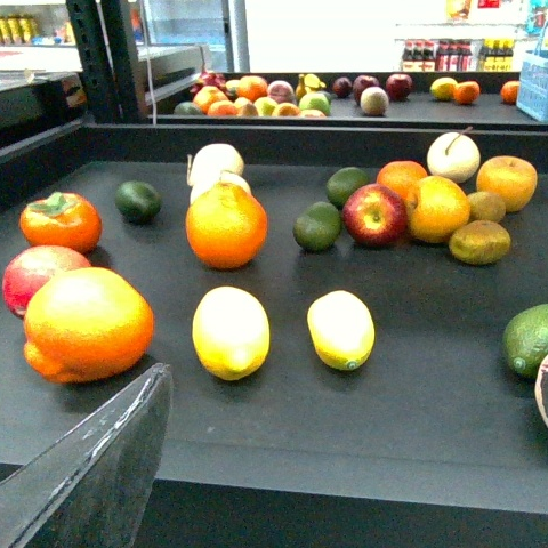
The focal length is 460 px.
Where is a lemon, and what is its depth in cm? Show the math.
Position in the image: (231, 331)
Opposite edges: (192, 333), (270, 333)
Apparent span = 270 - 192 = 78 px
Physical span: about 6.7 cm
Distance from the camera = focal length * physical span / apparent span = 460 * 6.7 / 78 = 39.5 cm
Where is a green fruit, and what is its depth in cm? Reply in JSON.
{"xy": [538, 338], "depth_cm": 38.3}
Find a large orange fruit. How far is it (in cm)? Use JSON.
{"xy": [89, 324], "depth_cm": 35.9}
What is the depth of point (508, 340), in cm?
40.4
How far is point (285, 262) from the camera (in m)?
0.60
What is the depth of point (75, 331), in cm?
35.5
